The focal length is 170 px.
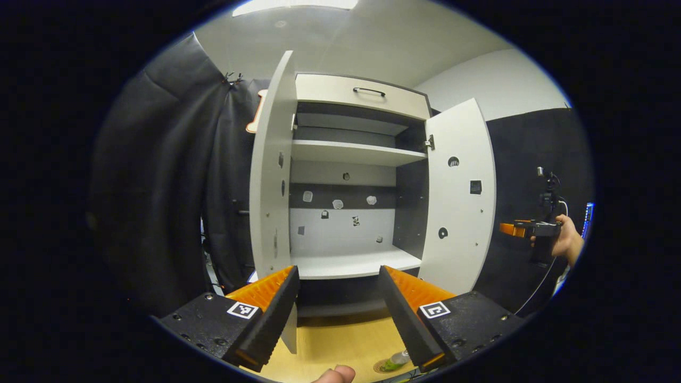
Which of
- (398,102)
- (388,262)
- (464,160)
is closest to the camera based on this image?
(464,160)

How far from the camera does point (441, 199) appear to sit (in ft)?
1.527

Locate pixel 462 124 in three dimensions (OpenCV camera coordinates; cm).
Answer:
(35.6, -22.8, 35.9)

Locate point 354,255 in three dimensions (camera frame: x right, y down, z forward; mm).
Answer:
(60, 283, 648)

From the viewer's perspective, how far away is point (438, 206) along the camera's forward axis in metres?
0.476

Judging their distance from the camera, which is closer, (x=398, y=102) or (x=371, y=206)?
(x=398, y=102)

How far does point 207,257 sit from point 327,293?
64.1 cm

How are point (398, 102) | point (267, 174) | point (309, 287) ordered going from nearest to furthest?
point (267, 174) < point (398, 102) < point (309, 287)

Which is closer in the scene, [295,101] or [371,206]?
[295,101]

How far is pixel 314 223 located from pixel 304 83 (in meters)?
0.621

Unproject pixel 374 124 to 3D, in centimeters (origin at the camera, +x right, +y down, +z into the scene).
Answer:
(15.0, -33.2, 65.1)

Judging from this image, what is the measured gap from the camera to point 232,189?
0.714 m

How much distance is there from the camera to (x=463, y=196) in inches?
14.79

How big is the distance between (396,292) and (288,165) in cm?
38.1

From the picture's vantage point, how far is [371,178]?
76.7cm

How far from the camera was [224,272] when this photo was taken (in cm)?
66.3

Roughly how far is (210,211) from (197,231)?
0.460 ft

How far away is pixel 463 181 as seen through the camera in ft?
1.235

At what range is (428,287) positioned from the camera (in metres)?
0.092

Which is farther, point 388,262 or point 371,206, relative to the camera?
point 371,206

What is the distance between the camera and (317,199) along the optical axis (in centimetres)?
72.1

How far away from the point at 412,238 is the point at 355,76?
0.736 meters

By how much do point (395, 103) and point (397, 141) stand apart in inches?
11.04
